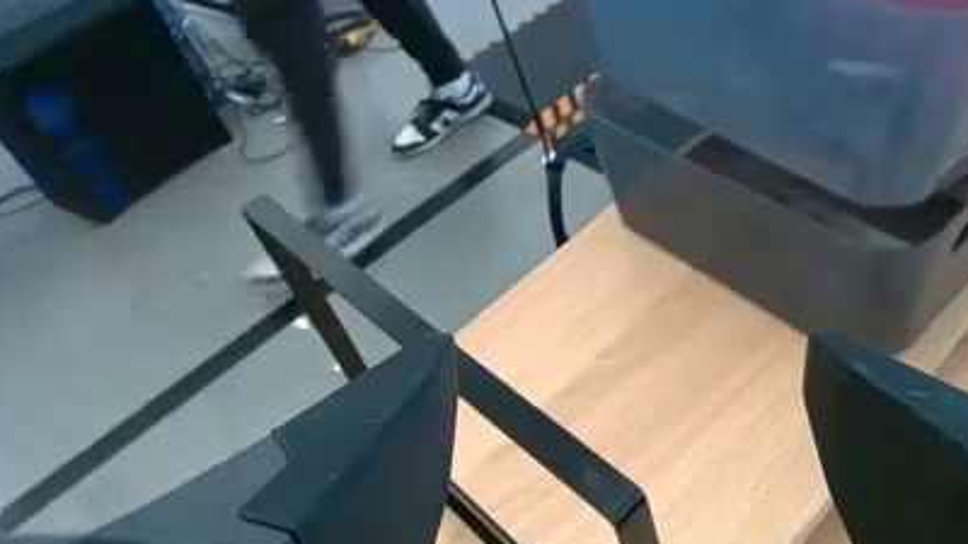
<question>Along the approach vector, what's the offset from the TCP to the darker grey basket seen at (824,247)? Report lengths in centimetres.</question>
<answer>21.3</answer>
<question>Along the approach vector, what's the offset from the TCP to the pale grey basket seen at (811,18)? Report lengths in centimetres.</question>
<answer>18.6</answer>
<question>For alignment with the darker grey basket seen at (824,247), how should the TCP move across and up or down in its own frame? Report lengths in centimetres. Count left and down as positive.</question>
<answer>-10.0, 6.5</answer>
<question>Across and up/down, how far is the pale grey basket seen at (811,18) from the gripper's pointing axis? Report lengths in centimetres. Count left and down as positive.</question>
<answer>-7.6, -3.2</answer>
